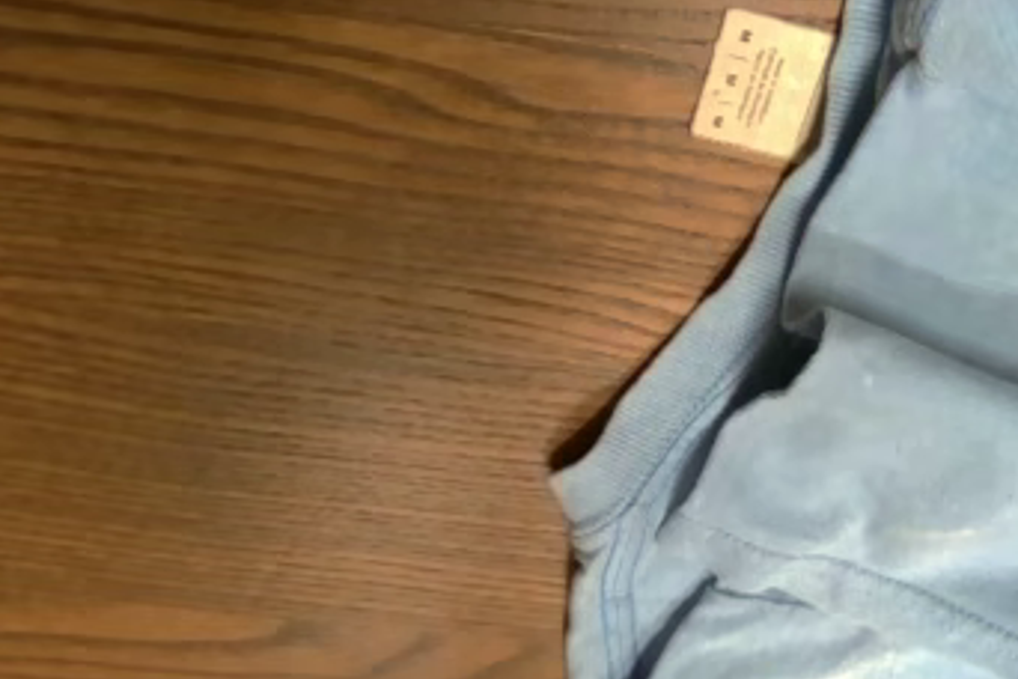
### Does the small white tag stretch wider than 1 centimetre? Answer yes or no.
Yes

### Checking: how far is the small white tag from my camera right now? Round it. Don't use digits.
Twenty centimetres

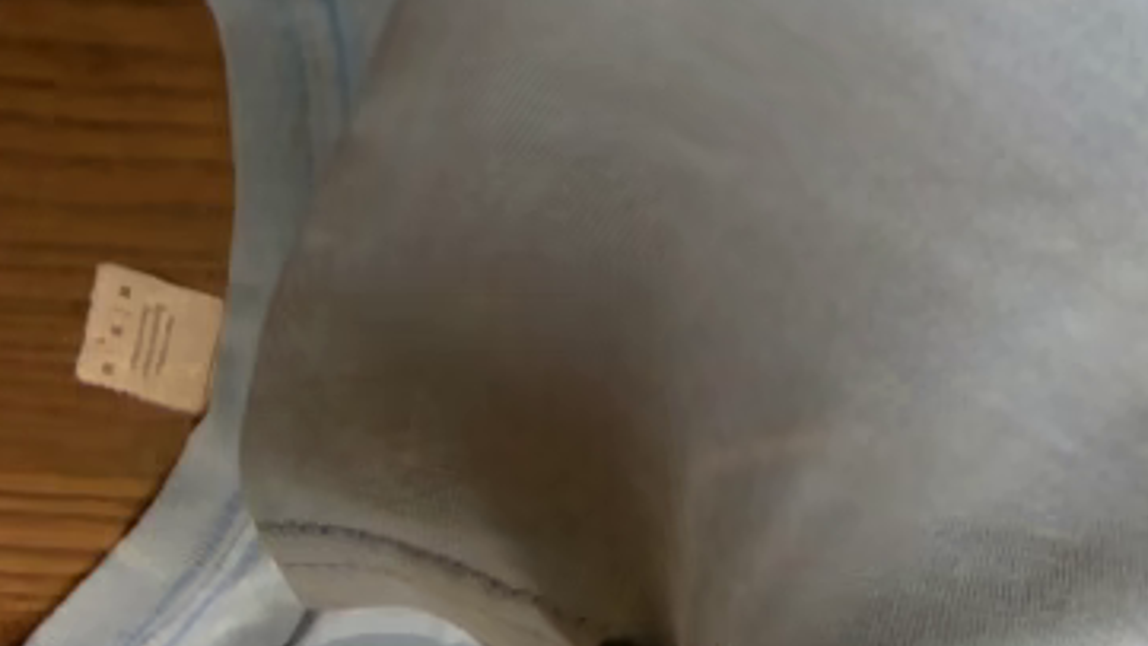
### Checking: how far is the small white tag from my camera right now? Round it. Don't use digits.
Twenty centimetres

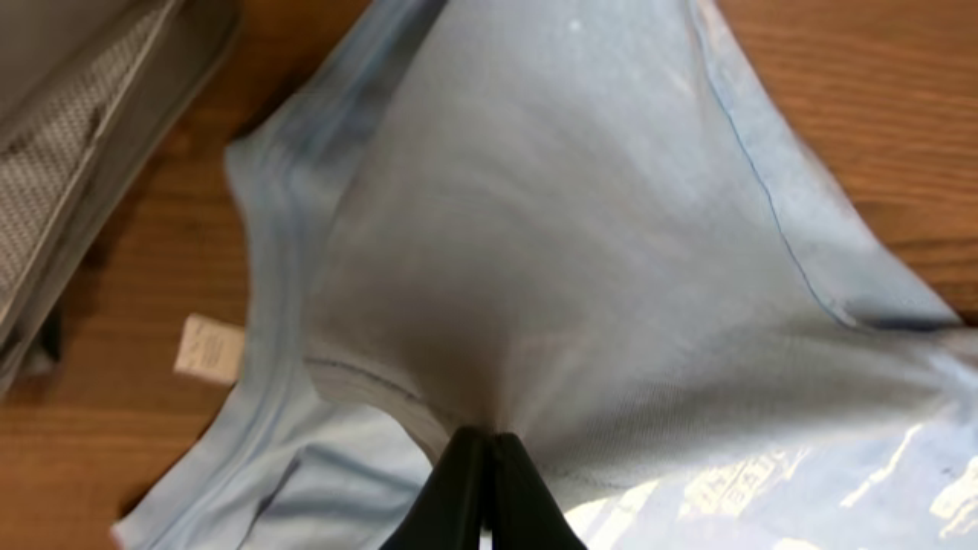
### Checking: how far is the small white tag from my camera right now? Round it. Don't use digits.
Twenty centimetres

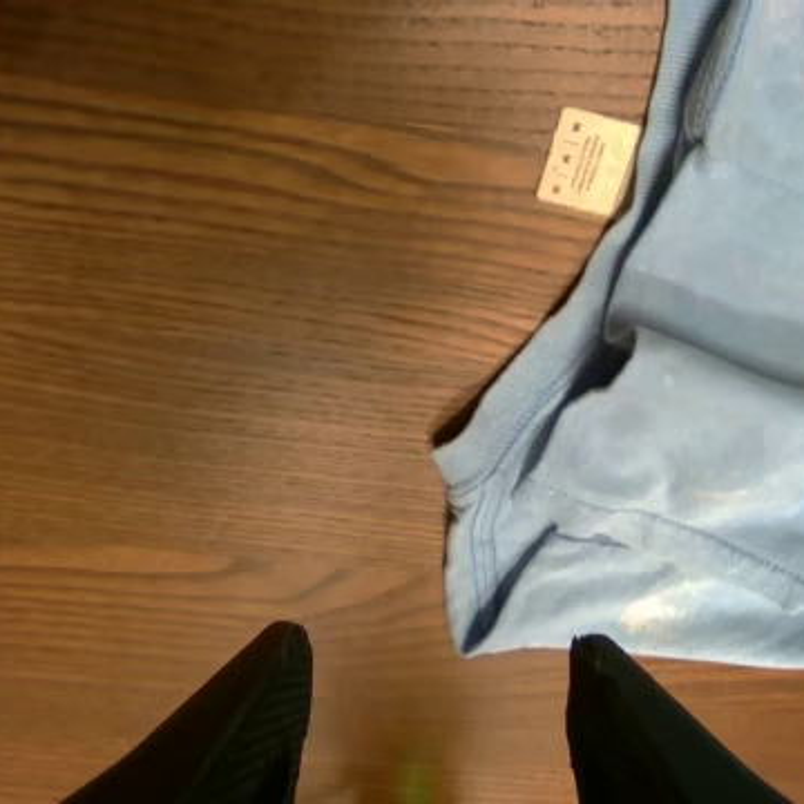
### Checking: how far is the small white tag from my camera right now? Round it. Don't use digits.
Twenty centimetres

